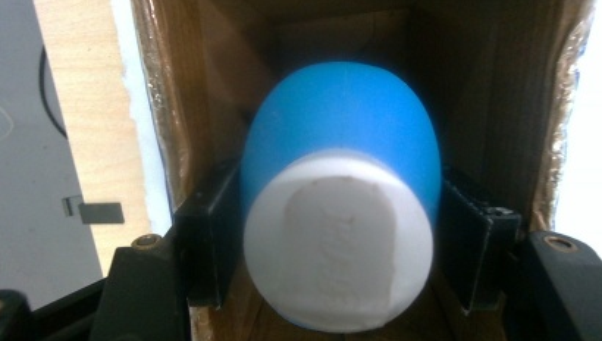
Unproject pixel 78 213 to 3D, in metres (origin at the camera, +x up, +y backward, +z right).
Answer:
(-0.045, -0.326, -0.230)

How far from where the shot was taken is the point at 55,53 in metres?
0.268

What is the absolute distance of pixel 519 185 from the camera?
0.240 ft

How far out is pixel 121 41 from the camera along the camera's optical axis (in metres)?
0.247

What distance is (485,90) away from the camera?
0.351 feet

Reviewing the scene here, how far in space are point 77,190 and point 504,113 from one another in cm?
121.9

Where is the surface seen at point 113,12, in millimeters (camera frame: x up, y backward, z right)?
(122, -245, -145)

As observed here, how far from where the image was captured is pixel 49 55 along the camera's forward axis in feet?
0.885

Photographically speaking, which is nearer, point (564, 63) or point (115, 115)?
point (564, 63)

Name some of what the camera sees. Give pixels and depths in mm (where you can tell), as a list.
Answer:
- white cap (338,215)
- box (504,105): 95 mm

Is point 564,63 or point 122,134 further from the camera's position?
point 122,134

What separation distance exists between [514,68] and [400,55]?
140 mm

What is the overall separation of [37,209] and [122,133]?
3.575 ft

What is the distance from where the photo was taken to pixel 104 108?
0.891 feet

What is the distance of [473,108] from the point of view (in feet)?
0.382

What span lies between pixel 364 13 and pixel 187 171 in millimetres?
190

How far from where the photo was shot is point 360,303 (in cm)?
7.2
